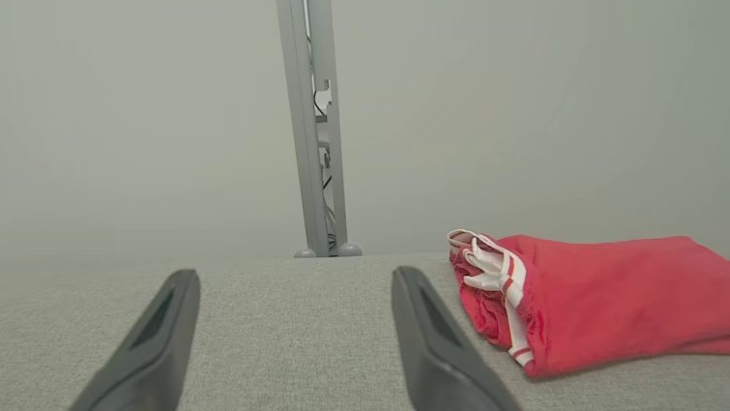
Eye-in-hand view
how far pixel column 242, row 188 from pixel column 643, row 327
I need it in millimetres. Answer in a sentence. Going straight from pixel column 242, row 188 to pixel column 643, row 327 covers 573 millimetres.
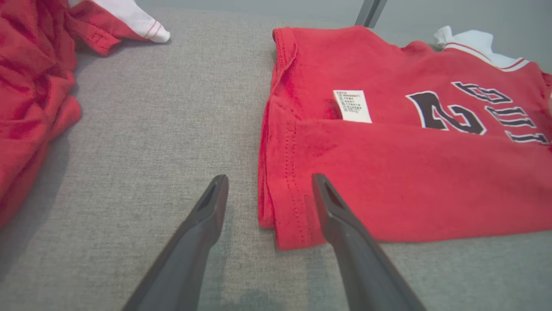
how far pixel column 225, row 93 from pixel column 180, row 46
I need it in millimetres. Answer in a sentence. Going straight from pixel column 225, row 93 to pixel column 180, row 46 covers 88 millimetres.
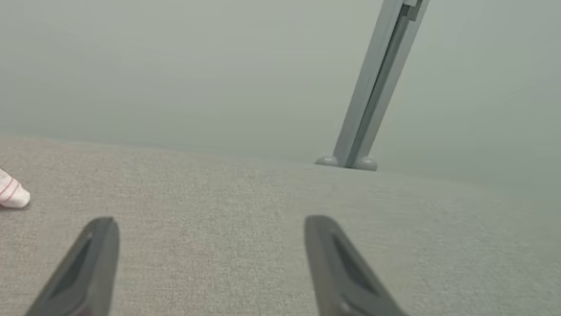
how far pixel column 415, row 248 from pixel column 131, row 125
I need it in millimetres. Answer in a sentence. Going straight from pixel column 415, row 248 to pixel column 131, row 125 covers 498 millimetres.
